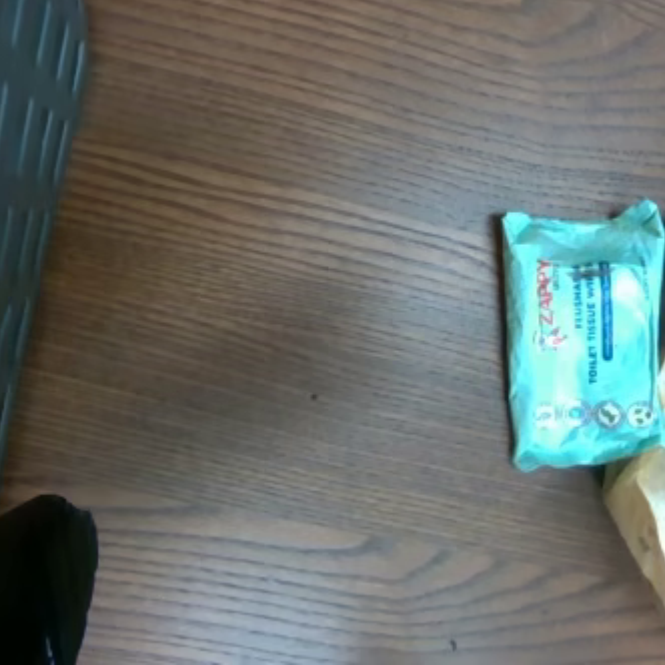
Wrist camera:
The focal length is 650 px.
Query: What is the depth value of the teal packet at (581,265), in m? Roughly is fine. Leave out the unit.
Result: 0.31
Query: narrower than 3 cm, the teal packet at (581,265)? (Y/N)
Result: N
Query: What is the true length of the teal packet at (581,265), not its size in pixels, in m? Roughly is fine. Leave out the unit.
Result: 0.12
